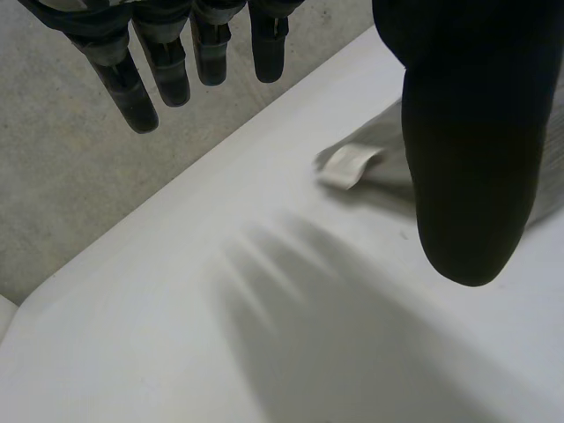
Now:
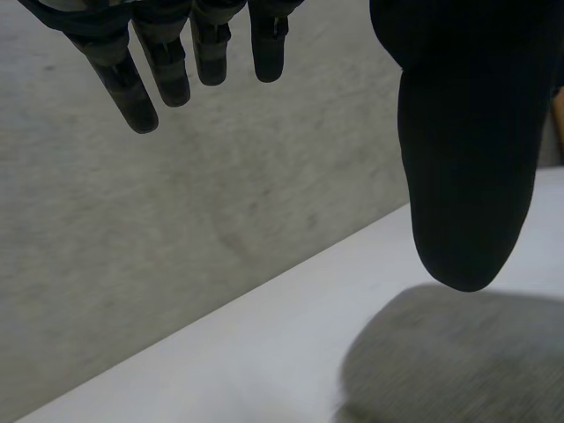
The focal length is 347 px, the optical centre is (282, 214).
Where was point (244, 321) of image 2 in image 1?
[277, 117]
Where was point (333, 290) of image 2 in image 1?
[361, 68]
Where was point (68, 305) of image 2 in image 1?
[109, 133]
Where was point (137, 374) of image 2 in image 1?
[191, 179]
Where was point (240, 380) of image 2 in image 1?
[288, 149]
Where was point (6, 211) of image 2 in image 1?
[13, 41]
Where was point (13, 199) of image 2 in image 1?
[14, 26]
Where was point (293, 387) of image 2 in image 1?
[339, 134]
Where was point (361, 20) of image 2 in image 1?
out of view
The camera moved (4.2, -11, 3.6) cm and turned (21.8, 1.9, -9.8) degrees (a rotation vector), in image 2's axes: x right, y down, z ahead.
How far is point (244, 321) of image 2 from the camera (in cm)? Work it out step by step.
In image 1: (277, 117)
Lens distortion: small
With the camera's turn undone = (277, 117) rotated by (-21.8, -1.9, 9.8) degrees = (271, 251)
Parallax in y = 251 − 321 = -70 px
Pixels from centre = 251 − 214 = 37 px
Depth = (focal length × move down − pixels from centre × move ahead) / parallax = (347 × (-11) − 37 × 3.6) / (-70) = (-3817 − 133.2) / (-70) = -3950.2 / (-70) = 56.4 cm
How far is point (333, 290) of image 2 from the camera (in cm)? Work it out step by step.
In image 1: (361, 68)
Lens distortion: small
With the camera's turn undone = (361, 68) rotated by (-21.8, -1.9, 9.8) degrees = (355, 221)
Parallax in y = 221 − 290 = -69 px
Pixels from centre = 221 − 214 = 7 px
Depth = (focal length × move down − pixels from centre × move ahead) / parallax = (347 × (-11) − 7 × 3.6) / (-69) = (-3817 − 25.2) / (-69) = -3842.2 / (-69) = 55.7 cm
